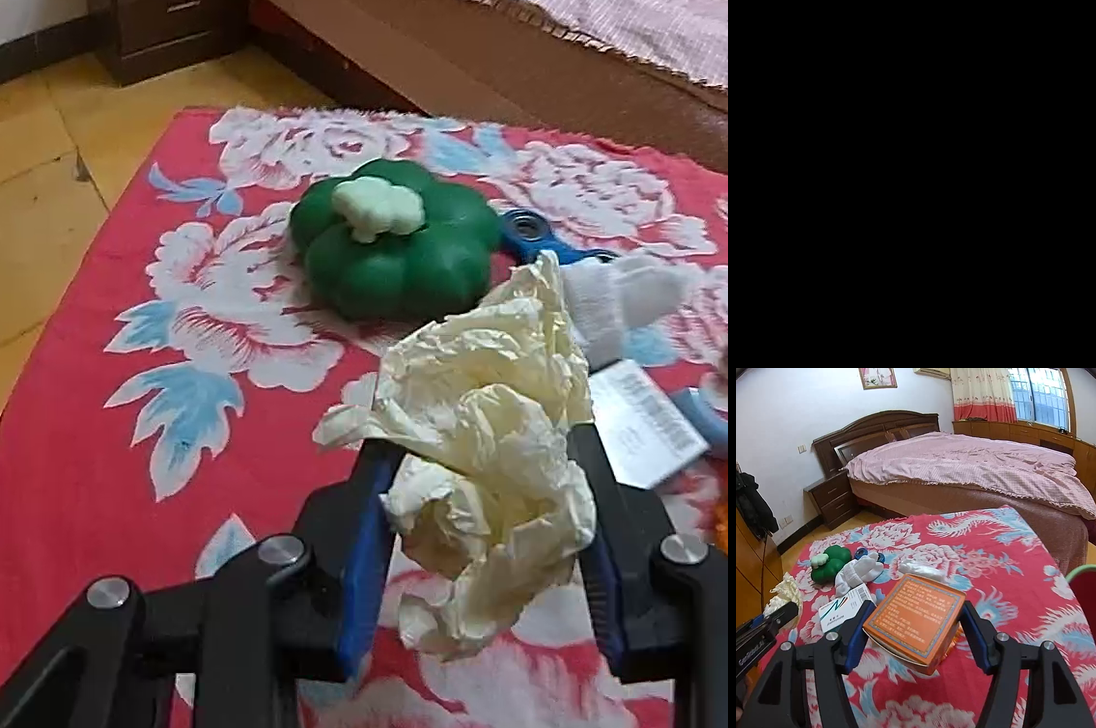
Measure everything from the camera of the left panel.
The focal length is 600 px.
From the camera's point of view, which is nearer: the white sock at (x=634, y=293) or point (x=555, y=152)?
The white sock at (x=634, y=293).
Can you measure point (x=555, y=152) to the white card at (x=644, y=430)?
21.3 centimeters.
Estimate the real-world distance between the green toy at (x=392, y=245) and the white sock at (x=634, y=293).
9.8 centimeters.
